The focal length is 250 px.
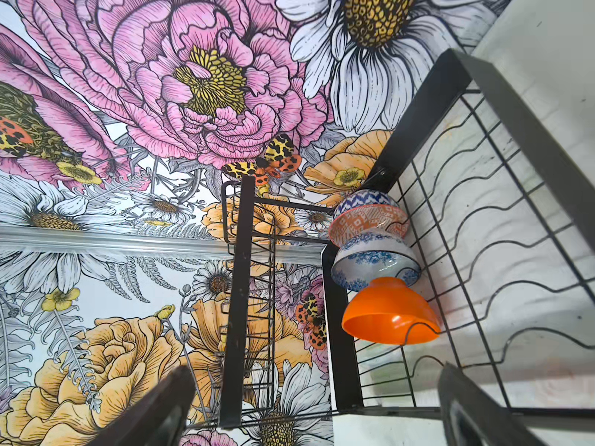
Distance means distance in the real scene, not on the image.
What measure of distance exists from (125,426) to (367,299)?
0.818 feet

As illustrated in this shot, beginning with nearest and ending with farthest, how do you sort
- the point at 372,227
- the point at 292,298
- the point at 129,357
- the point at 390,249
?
the point at 390,249
the point at 372,227
the point at 129,357
the point at 292,298

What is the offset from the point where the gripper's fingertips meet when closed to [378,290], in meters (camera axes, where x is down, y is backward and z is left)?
(0.020, -0.189, -0.088)

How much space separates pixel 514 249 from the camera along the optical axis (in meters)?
0.203

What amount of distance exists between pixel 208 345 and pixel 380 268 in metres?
0.542

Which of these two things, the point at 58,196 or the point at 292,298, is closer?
the point at 58,196

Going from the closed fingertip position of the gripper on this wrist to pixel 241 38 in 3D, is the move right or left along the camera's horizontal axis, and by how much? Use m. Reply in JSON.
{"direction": "left", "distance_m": 0.072}

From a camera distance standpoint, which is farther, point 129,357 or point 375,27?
point 129,357

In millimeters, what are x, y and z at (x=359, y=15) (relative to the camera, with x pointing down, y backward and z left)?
(-216, -284, -71)

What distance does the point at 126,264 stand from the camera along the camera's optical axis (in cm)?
70.2

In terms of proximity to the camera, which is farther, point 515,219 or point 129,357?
point 129,357

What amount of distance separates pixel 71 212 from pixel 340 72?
2.162 feet

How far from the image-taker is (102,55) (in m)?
0.328

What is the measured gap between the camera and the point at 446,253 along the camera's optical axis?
275 millimetres

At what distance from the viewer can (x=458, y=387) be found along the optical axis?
0.075 meters

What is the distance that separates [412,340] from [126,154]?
53.6cm

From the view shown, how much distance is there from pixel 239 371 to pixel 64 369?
0.613m

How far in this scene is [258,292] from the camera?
0.743 metres

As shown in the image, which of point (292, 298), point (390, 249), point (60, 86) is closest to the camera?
point (390, 249)

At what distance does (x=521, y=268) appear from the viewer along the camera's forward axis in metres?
0.196

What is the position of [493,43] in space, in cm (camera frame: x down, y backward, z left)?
(-18.4, -26.7, -21.7)

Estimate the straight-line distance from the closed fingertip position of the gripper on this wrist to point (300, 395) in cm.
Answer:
66.7

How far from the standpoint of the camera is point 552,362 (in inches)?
6.68

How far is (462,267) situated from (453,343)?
78 millimetres

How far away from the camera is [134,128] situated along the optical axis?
42.1cm

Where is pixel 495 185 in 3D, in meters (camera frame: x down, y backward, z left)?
(-0.033, -0.224, -0.188)

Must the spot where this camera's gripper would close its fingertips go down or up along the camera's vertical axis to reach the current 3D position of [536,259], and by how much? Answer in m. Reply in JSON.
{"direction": "up", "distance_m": 0.027}
